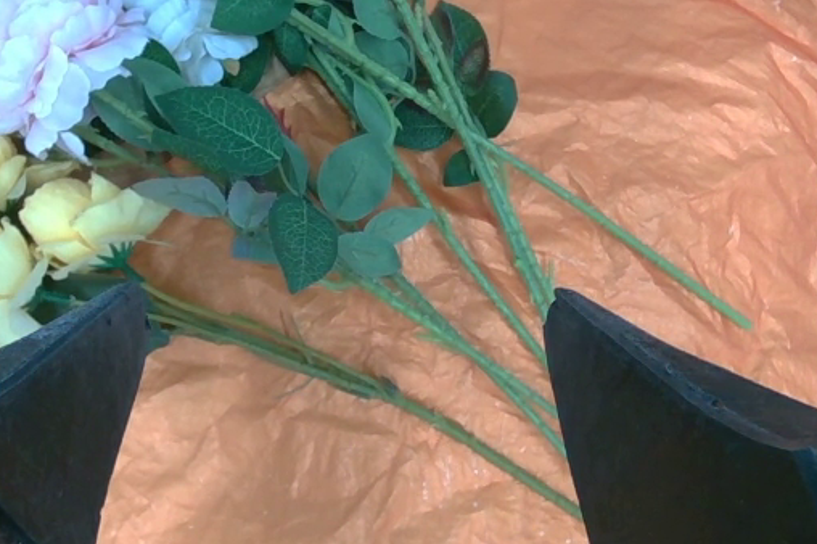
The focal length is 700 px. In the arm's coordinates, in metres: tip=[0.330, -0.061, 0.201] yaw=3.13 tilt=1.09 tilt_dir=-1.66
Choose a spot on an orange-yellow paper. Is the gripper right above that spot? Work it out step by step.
Orange-yellow paper: pixel (734, 103)
Spot straight below the gripper: (289, 329)
Offset right in the image ≈ 0.230 m
Offset up in the image ≈ 0.121 m
Image right, in the arm's axes = (cos(yaw), sin(yaw)) = (cos(3.13), sin(3.13)) = (-1.000, 0.012)
Image up, in the arm's axes = (-sin(yaw), cos(yaw)) = (-0.012, -1.000)
Move = offset right · image right + offset up · image up = 0.230 · (-1.000, 0.012) + 0.121 · (-0.012, -1.000) = (-0.231, -0.118) m
New position = tip + move = (0.330, -0.061) + (-0.231, -0.118) = (0.099, -0.179) m
Distance to move = √((-0.231)² + (-0.118)²) = 0.259 m
Lined up (within 0.02 m)? 0.259 ≥ 0.02, so no
